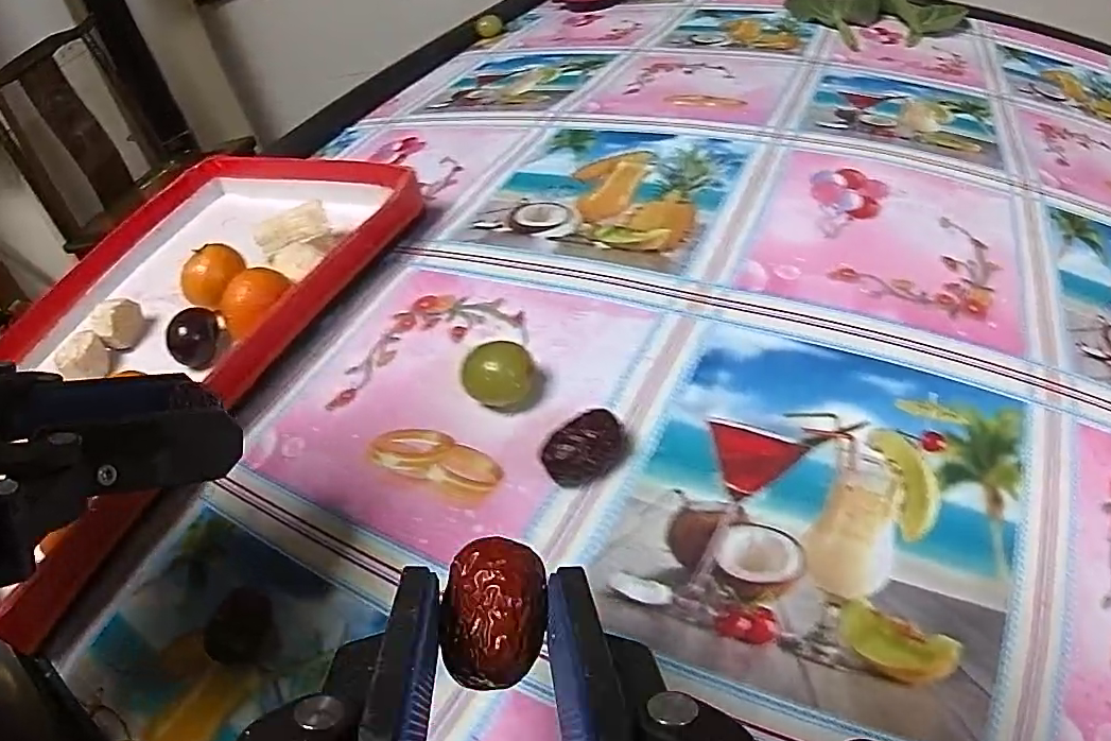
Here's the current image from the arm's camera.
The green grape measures 26 millimeters across.
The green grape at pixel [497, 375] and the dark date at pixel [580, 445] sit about 44 millimeters from each other.
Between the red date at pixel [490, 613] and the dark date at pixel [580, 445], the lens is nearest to the red date.
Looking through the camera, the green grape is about 223 millimeters away.
